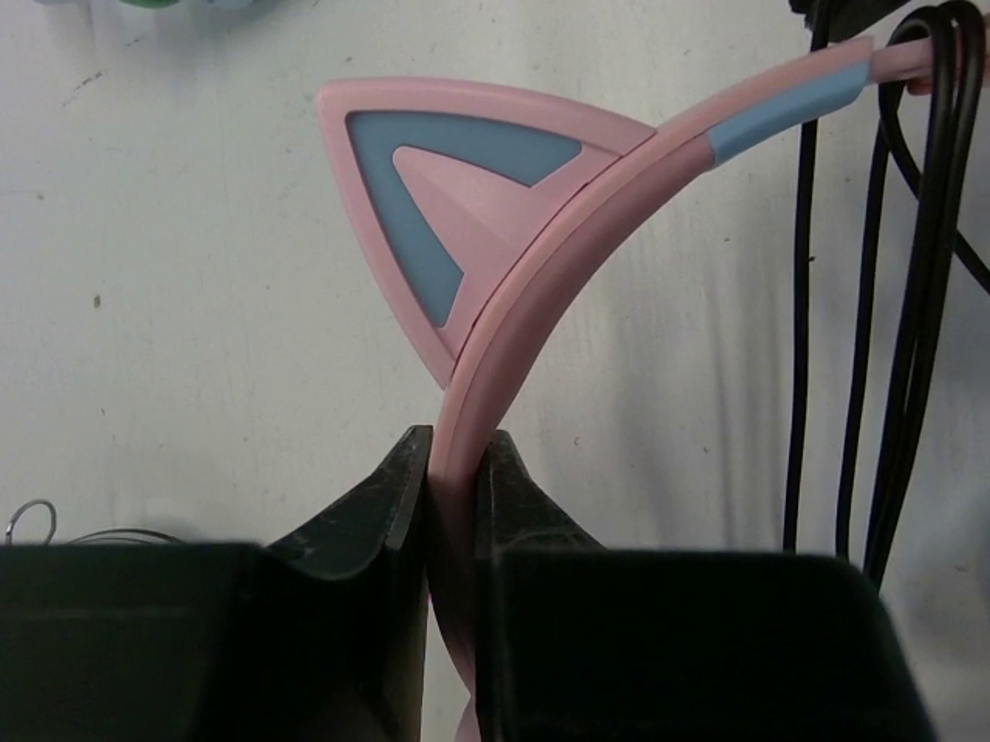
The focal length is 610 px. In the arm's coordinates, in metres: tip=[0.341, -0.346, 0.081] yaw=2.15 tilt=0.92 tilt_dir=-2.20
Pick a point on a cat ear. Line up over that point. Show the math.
Cat ear: pixel (455, 170)
Going straight down, the gripper lands at: (550, 418)
Error right in the image: about 0.020 m, after correcting for the viewing angle (in raw pixels, the point is left of the landing spot)
Error up in the image: about 0.053 m
Image right, in the arm's axes = (cos(yaw), sin(yaw)) = (cos(2.15), sin(2.15)) = (-0.547, 0.837)
Image up, in the arm's axes = (-sin(yaw), cos(yaw)) = (-0.837, -0.547)
Move = error right * image right + error up * image up = 0.020 * (-0.547, 0.837) + 0.053 * (-0.837, -0.547) = (-0.055, -0.012) m
New position = tip + move = (0.341, -0.346) + (-0.055, -0.012) = (0.286, -0.358) m
Distance to move = sqrt((-0.055)^2 + (-0.012)^2) = 0.056 m
Lined up already (within 0.02 m)? 0.056 >= 0.02, so no
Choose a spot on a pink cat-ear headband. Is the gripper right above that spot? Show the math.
Pink cat-ear headband: pixel (489, 194)
Going straight down, the gripper lands at: (550, 418)
Error right in the image: about 0.025 m, after correcting for the viewing angle (in raw pixels, the point is left of the landing spot)
Error up in the image: about 0.049 m
Image right, in the arm's axes = (cos(yaw), sin(yaw)) = (cos(2.15), sin(2.15)) = (-0.547, 0.837)
Image up, in the arm's axes = (-sin(yaw), cos(yaw)) = (-0.837, -0.547)
Move = error right * image right + error up * image up = 0.025 * (-0.547, 0.837) + 0.049 * (-0.837, -0.547) = (-0.055, -0.006) m
New position = tip + move = (0.341, -0.346) + (-0.055, -0.006) = (0.286, -0.352) m
Distance to move = sqrt((-0.055)^2 + (-0.006)^2) = 0.055 m
Lined up (within 0.02 m)? 0.055 >= 0.02, so no
